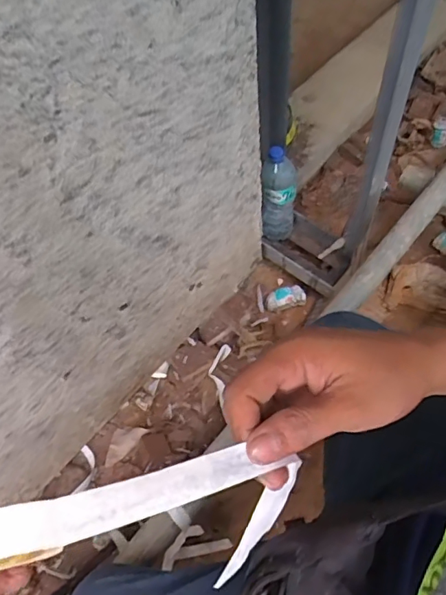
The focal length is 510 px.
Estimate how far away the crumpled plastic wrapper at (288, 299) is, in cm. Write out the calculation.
Opposite edges: (264, 302), (306, 294)
True size ≈ 10.1 cm
Size in the image = √((306 − 264)² + (302 − 294)²) = 43 px
Depth = focal length × true size ÷ size in the image = 510 × 10.1 ÷ 43 = 119.8 cm
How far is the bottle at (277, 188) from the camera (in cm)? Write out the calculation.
Opposite edges: (278, 145), (278, 241)
True size ≈ 21.6 cm
Size in the image = 241 − 145 = 96 px
Depth = focal length × true size ÷ size in the image = 510 × 21.6 ÷ 96 = 114.8 cm
